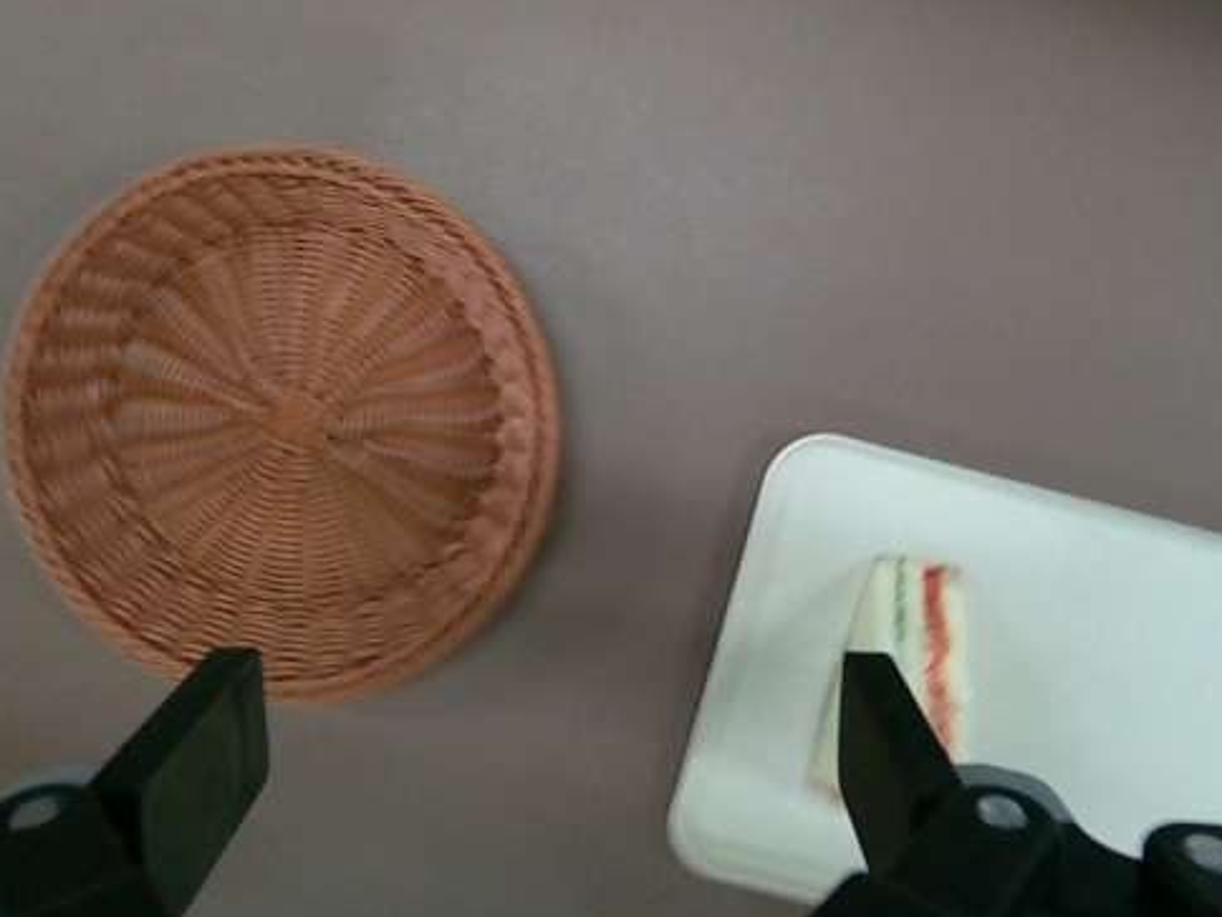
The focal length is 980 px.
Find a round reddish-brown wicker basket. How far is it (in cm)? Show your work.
Location: (281, 402)
Endpoints: (3, 424), (559, 424)
Span in the image = 559 - 3 = 556 px
True span ≈ 29.0 cm
Distance from the camera = focal length · true span / span in the image = 980 · 29.0 / 556 = 51.1 cm
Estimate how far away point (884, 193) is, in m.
0.56
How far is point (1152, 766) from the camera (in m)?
0.57
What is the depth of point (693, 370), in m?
0.56
